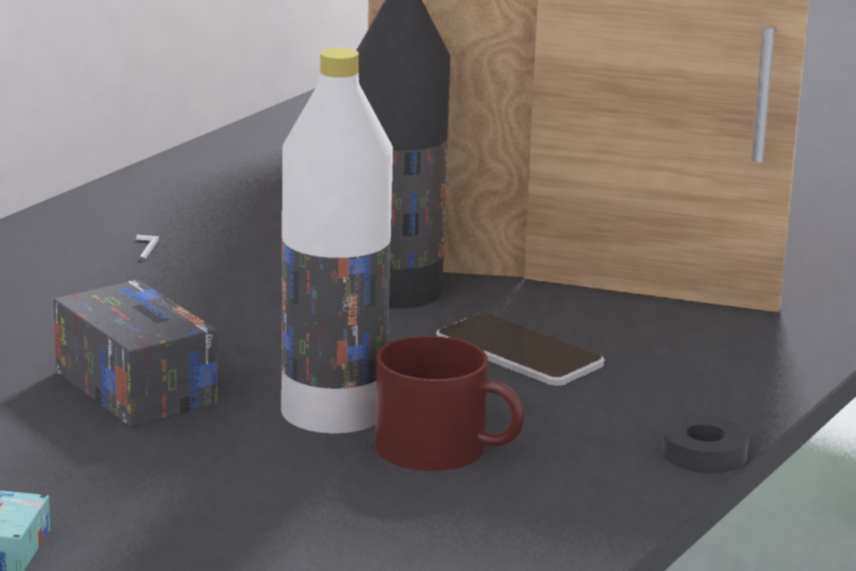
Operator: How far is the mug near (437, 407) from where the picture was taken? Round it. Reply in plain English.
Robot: About 178 cm from the camera.
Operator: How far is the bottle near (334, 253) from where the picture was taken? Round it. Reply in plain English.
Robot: About 180 cm from the camera.
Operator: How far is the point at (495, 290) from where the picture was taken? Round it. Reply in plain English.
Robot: About 216 cm from the camera.
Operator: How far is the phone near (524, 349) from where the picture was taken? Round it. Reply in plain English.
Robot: About 201 cm from the camera.
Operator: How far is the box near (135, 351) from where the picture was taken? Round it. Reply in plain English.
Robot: About 184 cm from the camera.
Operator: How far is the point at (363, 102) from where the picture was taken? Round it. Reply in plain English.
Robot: About 179 cm from the camera.
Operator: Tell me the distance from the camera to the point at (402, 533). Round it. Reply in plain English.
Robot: Estimated at 170 cm.
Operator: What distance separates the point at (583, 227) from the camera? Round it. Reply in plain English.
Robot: It's 214 cm away.
